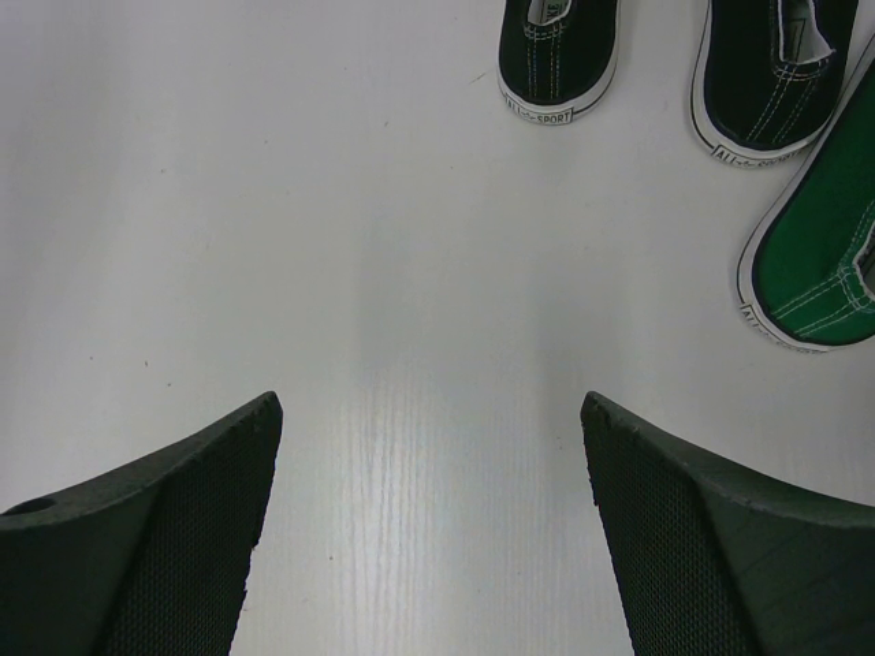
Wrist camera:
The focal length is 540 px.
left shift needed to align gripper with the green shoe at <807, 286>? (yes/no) no
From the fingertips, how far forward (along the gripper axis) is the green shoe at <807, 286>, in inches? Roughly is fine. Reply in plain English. The green shoe at <807, 286> lies ahead of the gripper tips, along the gripper axis, by 3 inches.
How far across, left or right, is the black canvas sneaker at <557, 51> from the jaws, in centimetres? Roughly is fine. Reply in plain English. The horizontal offset in the image from the tool tip to the black canvas sneaker at <557, 51> is 6 centimetres right.
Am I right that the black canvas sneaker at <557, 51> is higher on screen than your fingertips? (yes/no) Yes.
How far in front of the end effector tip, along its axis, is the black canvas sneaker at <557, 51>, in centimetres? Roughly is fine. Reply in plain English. Projected onto the approach axis, the distance from the fingertips to the black canvas sneaker at <557, 51> comes to 18 centimetres.
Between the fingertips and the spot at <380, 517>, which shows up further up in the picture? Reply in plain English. The fingertips are further up in the picture.
